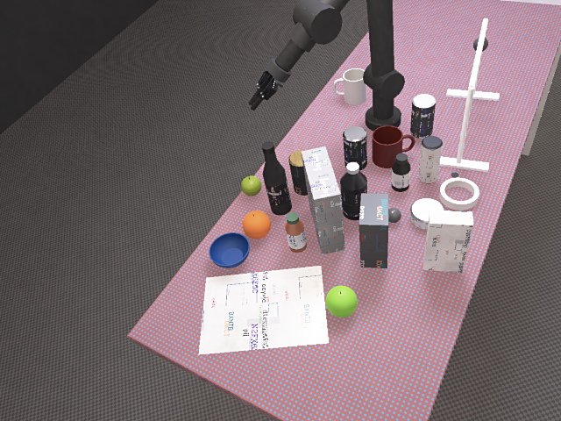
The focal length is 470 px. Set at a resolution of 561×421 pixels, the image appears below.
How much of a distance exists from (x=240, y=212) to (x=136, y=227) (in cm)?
127.2

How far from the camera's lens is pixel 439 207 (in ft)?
3.974

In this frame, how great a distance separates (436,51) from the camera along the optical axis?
1.751 metres

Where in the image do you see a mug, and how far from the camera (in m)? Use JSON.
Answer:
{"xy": [388, 152], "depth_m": 1.336}

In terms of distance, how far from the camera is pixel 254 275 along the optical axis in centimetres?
119.8

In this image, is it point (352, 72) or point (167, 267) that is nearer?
point (352, 72)

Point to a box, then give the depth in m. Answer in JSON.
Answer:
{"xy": [373, 230], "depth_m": 1.052}

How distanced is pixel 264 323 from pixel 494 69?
1.196m

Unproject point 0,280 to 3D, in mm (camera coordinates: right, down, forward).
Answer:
(-1396, 347, 2350)

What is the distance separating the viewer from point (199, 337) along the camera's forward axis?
1105mm

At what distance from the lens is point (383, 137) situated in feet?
4.600

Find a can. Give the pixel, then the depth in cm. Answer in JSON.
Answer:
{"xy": [429, 159], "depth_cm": 124.7}

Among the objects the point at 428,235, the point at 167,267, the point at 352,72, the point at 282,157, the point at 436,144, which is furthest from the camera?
the point at 167,267

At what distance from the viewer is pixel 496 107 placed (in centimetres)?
149.0

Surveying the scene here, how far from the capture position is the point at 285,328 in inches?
42.79

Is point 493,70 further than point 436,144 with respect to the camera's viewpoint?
Yes

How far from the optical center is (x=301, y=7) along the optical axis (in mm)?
1123

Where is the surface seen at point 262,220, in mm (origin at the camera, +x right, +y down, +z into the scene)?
(-47, 26, 1234)

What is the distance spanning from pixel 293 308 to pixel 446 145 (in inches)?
27.44

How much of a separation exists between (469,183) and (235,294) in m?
0.685
